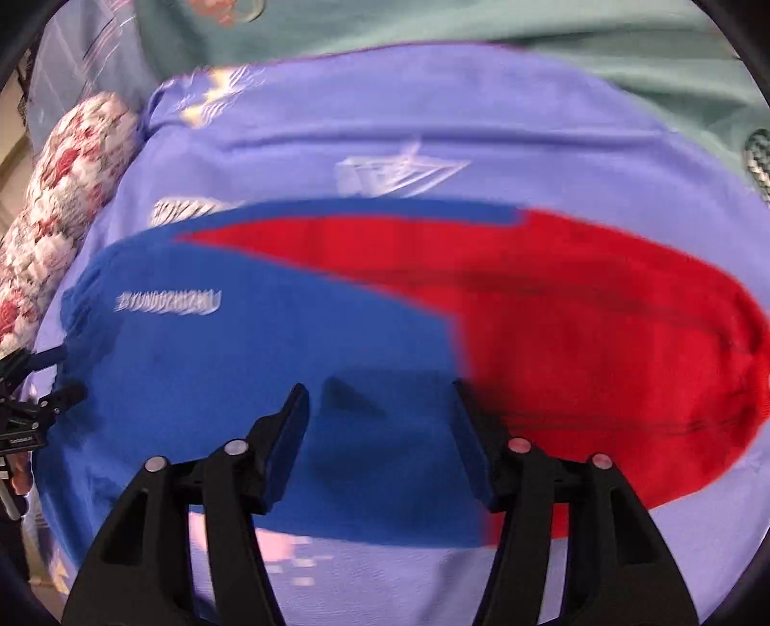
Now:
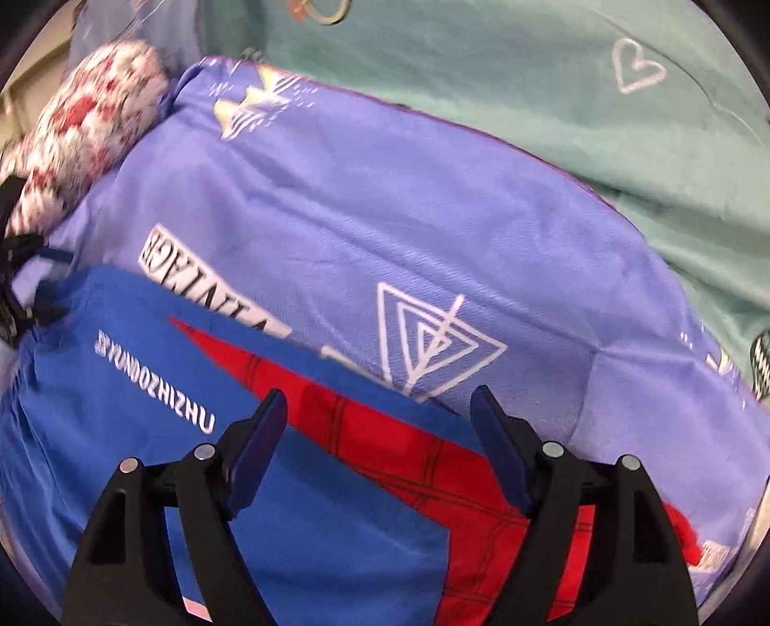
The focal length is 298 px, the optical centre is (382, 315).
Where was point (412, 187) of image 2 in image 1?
[355, 95]
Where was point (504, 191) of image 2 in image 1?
[432, 73]
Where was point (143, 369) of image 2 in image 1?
[160, 294]
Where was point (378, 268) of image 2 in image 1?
[341, 149]
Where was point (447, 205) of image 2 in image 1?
[387, 95]
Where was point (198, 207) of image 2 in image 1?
[189, 174]
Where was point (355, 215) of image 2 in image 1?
[313, 123]
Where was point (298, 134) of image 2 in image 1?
[256, 101]
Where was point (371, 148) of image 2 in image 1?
[317, 86]
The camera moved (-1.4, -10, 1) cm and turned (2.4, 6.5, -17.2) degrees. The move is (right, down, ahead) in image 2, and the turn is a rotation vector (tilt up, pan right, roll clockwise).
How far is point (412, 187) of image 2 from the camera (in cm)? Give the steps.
Same point in image 1: (355, 95)
Lens distortion: too large to triangulate
Depth ≈ 22.5 cm
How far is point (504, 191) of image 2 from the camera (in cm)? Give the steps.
Same point in image 1: (432, 73)
Lens distortion: too large to triangulate
Depth ≈ 22.3 cm
